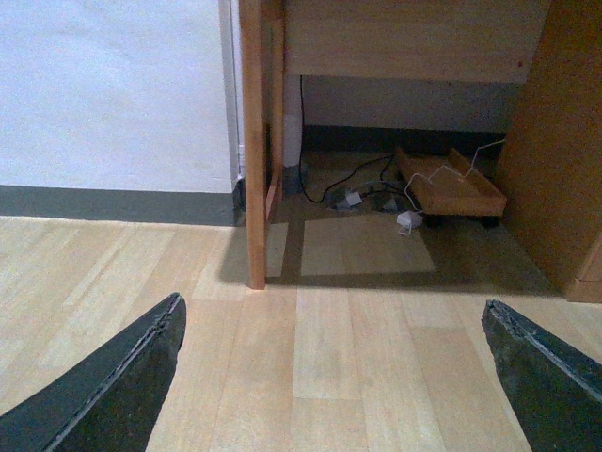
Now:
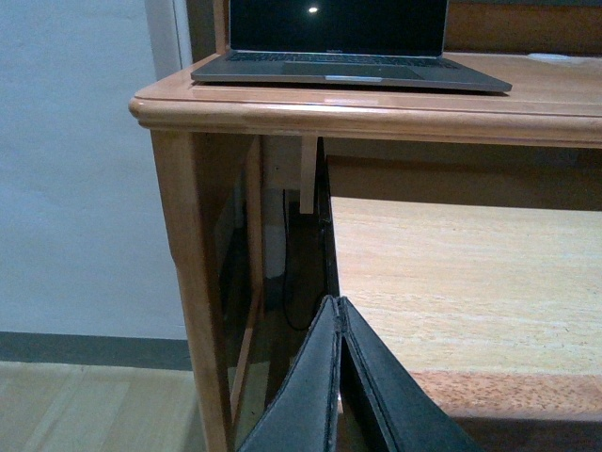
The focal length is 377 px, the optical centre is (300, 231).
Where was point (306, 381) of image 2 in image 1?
on the gripper
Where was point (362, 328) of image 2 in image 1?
on the gripper
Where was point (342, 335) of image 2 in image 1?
on the gripper
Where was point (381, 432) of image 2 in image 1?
on the gripper
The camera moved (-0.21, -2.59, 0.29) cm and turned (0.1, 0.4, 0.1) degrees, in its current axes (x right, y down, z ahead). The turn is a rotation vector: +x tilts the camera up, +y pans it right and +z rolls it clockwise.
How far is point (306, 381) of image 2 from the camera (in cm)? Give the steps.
Same point in image 1: it moves with the camera, so can't triangulate
Depth ≈ 6.9 cm
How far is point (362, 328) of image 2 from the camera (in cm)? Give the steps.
Same point in image 1: it moves with the camera, so can't triangulate
Depth ≈ 8.5 cm
